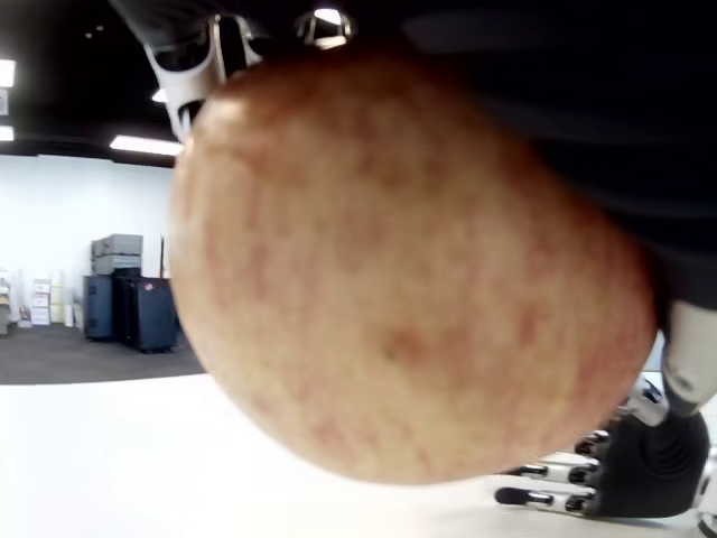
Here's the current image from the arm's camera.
Query: I want to know how far the point at column 173, row 317 is from the camera.
Result: approximately 370 centimetres
